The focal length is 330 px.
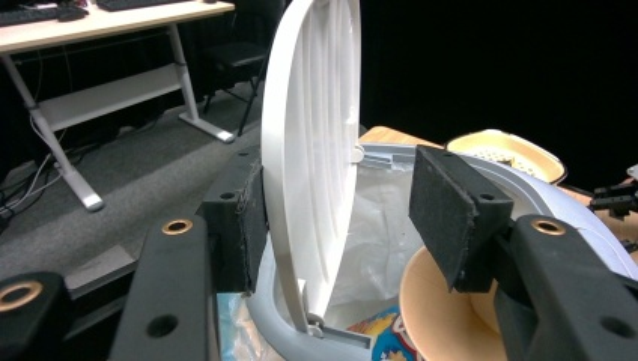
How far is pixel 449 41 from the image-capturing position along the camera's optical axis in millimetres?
742

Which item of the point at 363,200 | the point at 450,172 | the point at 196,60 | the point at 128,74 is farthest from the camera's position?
the point at 196,60

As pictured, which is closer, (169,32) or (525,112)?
(525,112)

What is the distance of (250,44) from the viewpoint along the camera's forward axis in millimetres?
2274

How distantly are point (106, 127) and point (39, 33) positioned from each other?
85.4 centimetres

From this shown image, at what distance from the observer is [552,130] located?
2.182 feet

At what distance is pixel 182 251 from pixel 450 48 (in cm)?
82.3

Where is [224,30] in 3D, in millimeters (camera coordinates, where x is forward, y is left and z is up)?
(2294, 665, 1058)

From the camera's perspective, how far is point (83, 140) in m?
1.886

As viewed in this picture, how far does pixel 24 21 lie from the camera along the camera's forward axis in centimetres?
130.3

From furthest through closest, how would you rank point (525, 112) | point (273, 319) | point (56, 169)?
point (56, 169) → point (525, 112) → point (273, 319)

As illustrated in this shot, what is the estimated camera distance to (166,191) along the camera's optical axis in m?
1.630

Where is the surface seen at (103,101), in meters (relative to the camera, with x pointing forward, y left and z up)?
(1.738, 1.159, 0.425)

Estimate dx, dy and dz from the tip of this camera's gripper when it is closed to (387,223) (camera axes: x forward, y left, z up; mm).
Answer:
(197, -54, -38)

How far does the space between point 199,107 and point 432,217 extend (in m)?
2.516

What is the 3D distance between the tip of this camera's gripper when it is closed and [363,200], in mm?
189

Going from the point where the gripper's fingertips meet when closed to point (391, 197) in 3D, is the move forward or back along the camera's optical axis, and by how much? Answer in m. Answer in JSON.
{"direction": "forward", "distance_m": 0.179}

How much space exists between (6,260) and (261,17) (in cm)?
201.0

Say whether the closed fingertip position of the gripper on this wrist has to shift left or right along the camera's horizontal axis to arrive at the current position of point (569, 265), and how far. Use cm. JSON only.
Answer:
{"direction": "right", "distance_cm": 3.7}

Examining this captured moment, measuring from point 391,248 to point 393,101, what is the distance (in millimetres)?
711

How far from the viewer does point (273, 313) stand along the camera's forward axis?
0.479 ft

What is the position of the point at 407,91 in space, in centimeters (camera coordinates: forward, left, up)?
(89.5, -24.1, 24.7)

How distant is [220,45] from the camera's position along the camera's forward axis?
2255 mm

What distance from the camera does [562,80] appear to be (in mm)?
614

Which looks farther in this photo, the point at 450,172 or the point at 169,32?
the point at 169,32

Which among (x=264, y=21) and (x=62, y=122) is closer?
(x=62, y=122)

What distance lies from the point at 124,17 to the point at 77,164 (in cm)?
87.3
